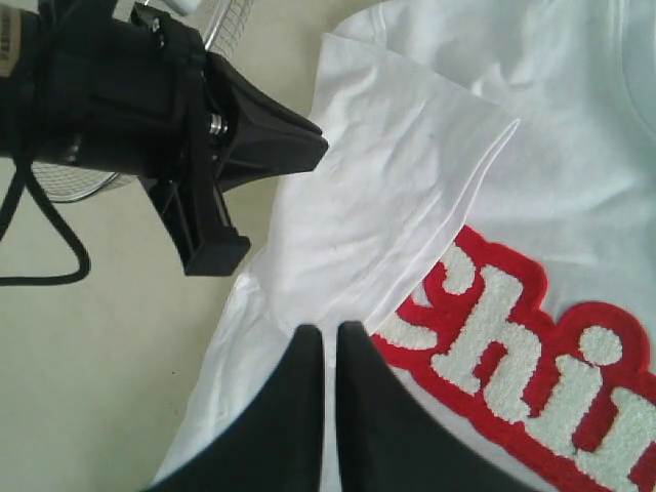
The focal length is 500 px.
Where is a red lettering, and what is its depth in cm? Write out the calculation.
Location: (513, 349)
Endpoints: (491, 442), (599, 301)
Apparent span = sqrt((599 - 491)^2 + (442 - 301)^2) = 178 px
Real span ≈ 8.5 cm
Depth = focal length * real span / apparent span = 500 * 8.5 / 178 = 23.9 cm
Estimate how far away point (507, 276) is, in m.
0.259
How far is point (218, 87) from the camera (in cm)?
21.7
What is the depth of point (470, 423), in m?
0.253
